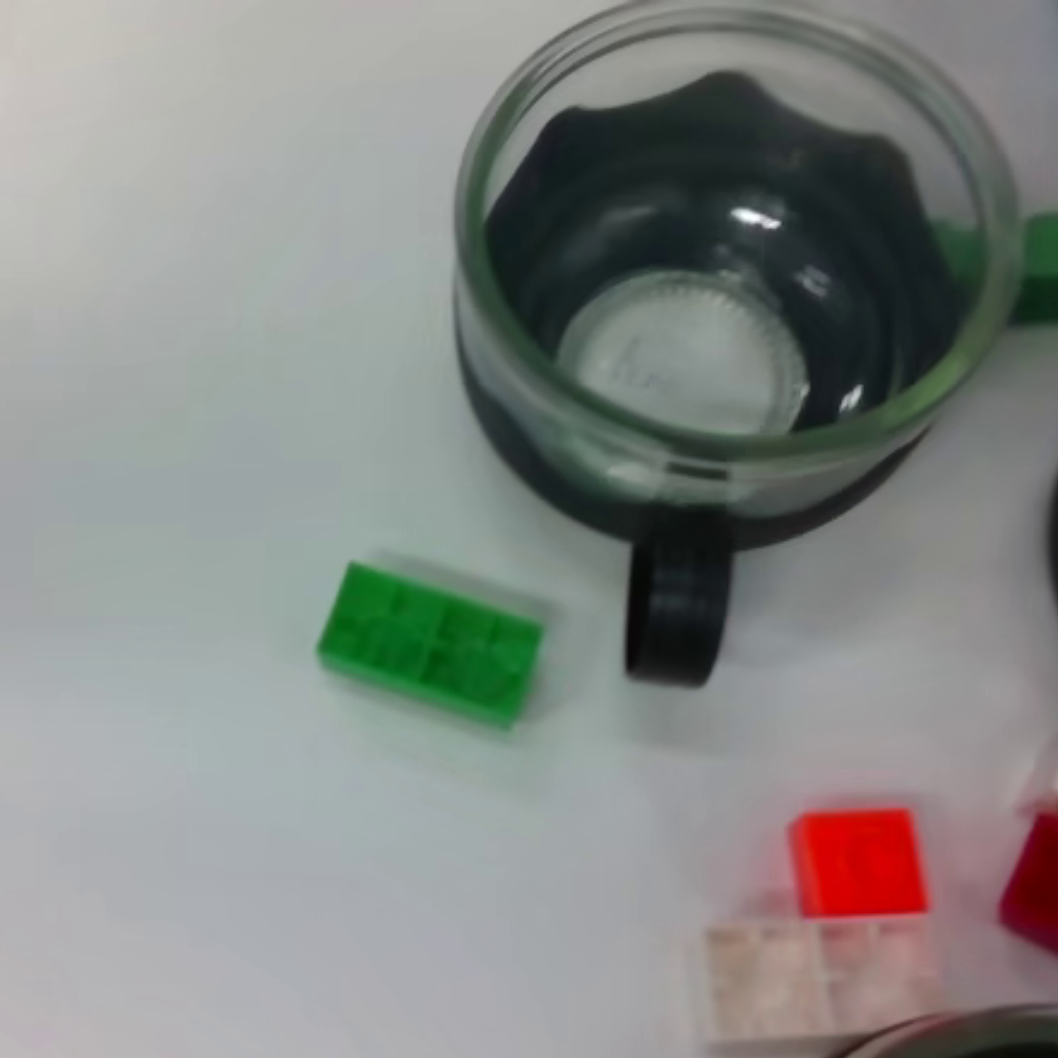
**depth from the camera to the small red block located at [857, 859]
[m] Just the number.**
0.209

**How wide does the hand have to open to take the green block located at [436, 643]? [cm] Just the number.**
1.7

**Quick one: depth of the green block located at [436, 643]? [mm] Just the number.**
224

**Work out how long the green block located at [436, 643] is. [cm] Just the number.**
3.2

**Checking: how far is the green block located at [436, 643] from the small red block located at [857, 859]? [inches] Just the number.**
2.7

